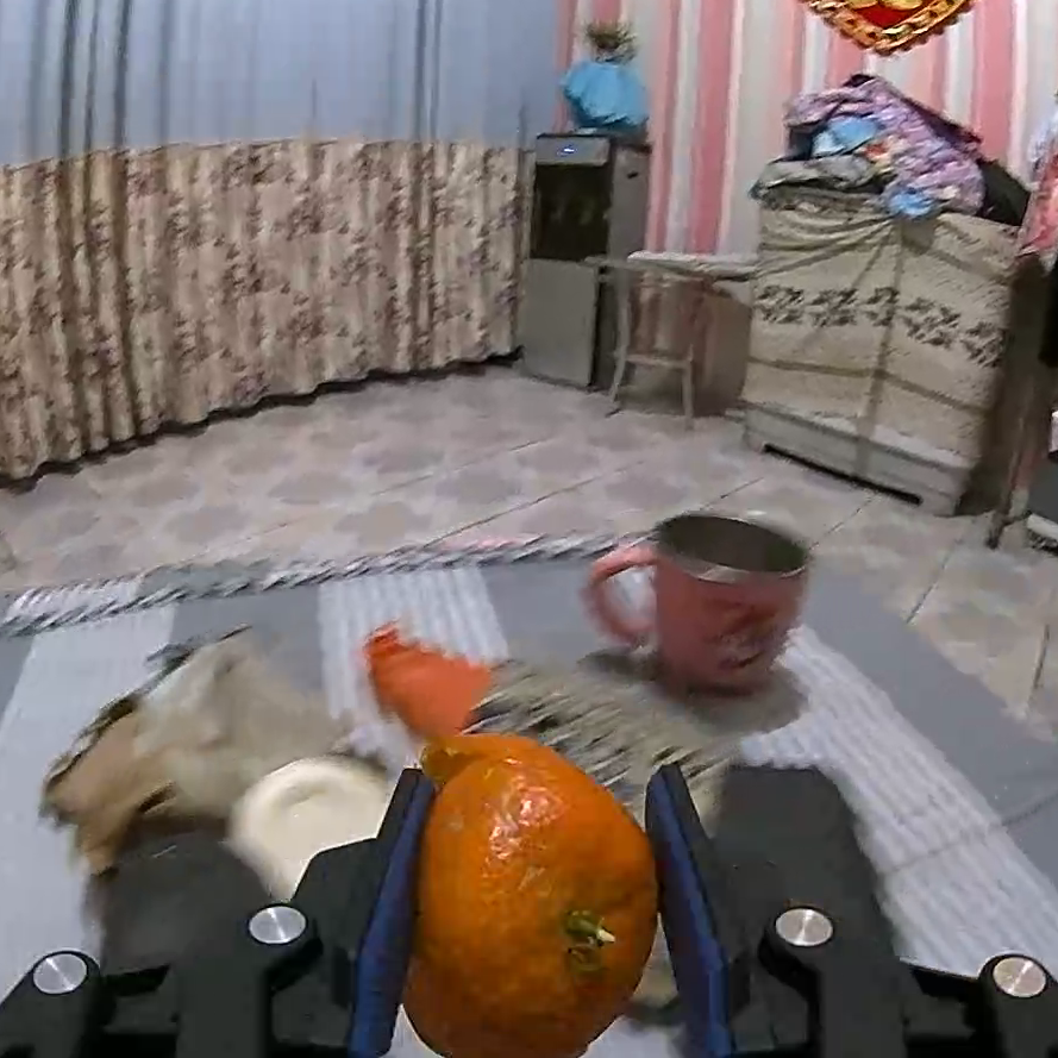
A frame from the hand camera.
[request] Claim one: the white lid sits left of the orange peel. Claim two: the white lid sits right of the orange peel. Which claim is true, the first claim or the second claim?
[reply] the first claim
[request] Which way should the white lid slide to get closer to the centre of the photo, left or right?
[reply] right
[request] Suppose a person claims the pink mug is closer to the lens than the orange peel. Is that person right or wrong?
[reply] wrong
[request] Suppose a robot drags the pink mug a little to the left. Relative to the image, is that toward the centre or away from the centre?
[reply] toward the centre
